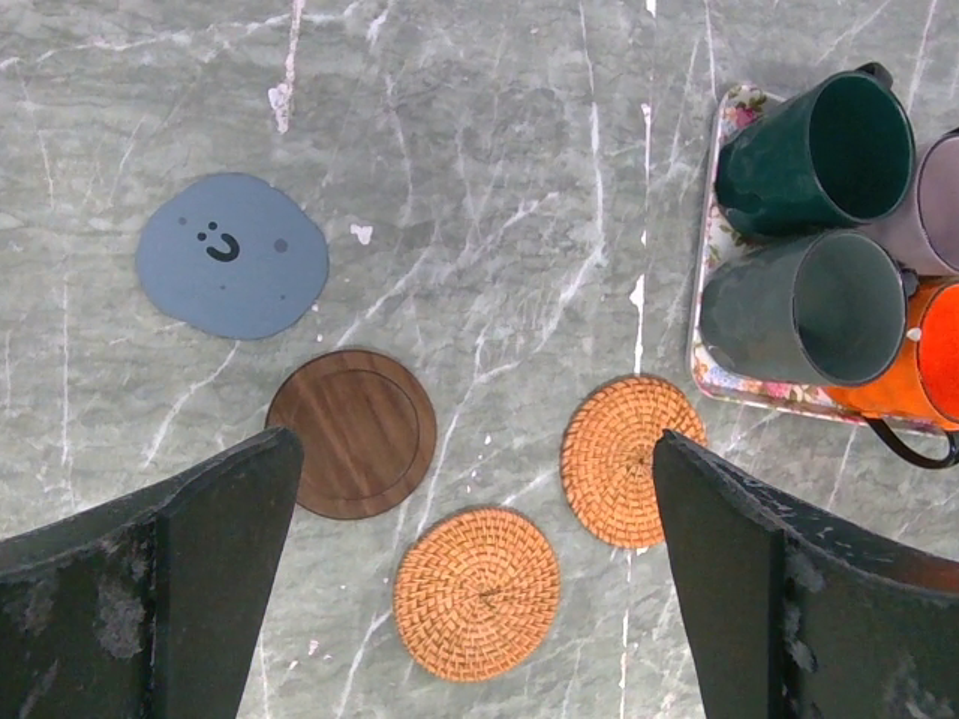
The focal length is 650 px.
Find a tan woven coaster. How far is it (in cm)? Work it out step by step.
Pixel: (475, 583)
Endpoints: (401, 633), (555, 556)
Span in the image = √((555 − 401)² + (633 − 556)²) = 172 px
Actual span ≈ 9.9 cm
Distance = focal length × actual span / span in the image = 650 × 9.9 / 172 = 37.4 cm
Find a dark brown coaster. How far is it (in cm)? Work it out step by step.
Pixel: (352, 400)
Endpoints: (325, 355), (387, 510)
Span in the image = √((387 − 325)² + (510 − 355)²) = 167 px
Actual span ≈ 8.9 cm
Distance = focal length × actual span / span in the image = 650 × 8.9 / 167 = 34.6 cm
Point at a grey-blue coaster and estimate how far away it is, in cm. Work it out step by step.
Pixel: (233, 247)
Endpoints: (171, 200), (293, 322)
Span in the image = √((293 − 171)² + (322 − 200)²) = 173 px
Actual span ≈ 8.3 cm
Distance = focal length × actual span / span in the image = 650 × 8.3 / 173 = 31.2 cm
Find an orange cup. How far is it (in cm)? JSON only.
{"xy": [943, 382], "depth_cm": 42.4}
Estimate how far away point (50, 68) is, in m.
0.30
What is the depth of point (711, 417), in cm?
43.7
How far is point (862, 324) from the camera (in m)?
0.39
